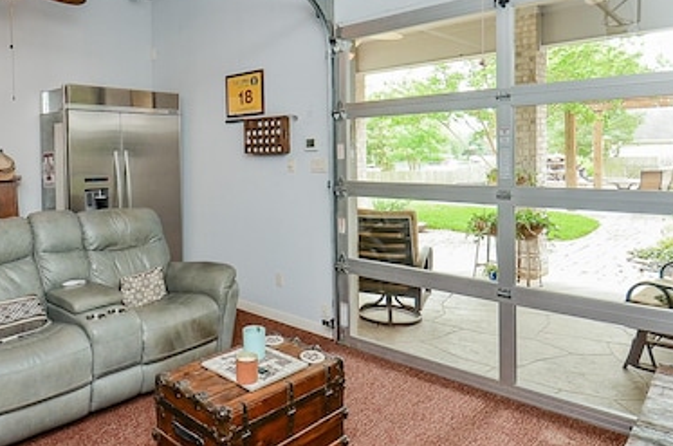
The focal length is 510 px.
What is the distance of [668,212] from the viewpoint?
2.76m

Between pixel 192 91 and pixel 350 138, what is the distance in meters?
2.08

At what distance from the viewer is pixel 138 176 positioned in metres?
4.78

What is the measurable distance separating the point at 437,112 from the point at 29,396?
9.41 feet

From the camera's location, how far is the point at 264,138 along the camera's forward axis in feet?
14.1

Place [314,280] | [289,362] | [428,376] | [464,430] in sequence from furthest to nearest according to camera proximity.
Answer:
[314,280], [428,376], [464,430], [289,362]

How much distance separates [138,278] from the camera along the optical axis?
10.9ft

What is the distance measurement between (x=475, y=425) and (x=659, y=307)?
110 centimetres

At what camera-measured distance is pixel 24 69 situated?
4.41m

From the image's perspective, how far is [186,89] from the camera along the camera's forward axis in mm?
5104

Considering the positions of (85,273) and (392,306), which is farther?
(392,306)

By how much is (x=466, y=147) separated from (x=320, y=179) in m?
1.19

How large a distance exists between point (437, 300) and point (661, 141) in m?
1.67

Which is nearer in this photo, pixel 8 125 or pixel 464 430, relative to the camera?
pixel 464 430

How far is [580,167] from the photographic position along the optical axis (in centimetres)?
302

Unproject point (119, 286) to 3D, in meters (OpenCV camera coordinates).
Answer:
(-1.44, 0.42, 3.29)

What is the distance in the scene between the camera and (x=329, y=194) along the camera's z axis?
4036 millimetres

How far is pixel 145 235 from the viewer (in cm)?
364

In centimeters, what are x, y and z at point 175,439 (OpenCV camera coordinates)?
(-66, 88, 210)

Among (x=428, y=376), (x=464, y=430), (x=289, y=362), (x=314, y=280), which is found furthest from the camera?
(x=314, y=280)

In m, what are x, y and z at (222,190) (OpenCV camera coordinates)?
(-1.12, -0.32, 4.90)

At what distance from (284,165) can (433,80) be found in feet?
4.75

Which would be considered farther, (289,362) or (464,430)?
(464,430)
